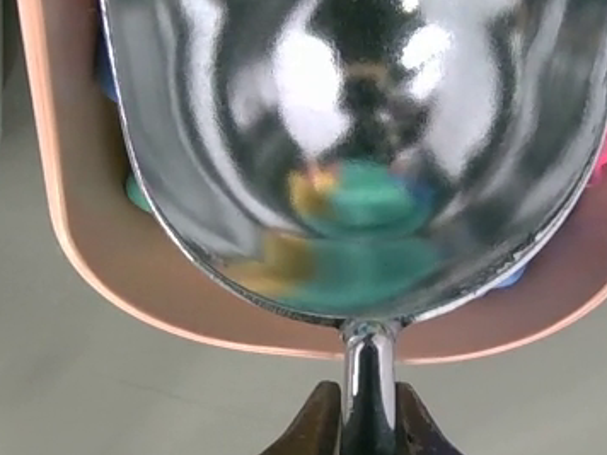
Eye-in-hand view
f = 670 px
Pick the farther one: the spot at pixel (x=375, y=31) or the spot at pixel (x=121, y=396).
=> The spot at pixel (x=121, y=396)
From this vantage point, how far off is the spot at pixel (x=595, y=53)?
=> 10.5 cm
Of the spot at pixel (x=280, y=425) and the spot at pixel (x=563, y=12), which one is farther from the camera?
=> The spot at pixel (x=280, y=425)
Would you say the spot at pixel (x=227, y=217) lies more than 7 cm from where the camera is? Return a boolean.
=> True
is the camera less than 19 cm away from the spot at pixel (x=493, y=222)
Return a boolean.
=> True
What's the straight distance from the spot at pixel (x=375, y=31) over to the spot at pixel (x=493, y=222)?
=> 3.8 cm
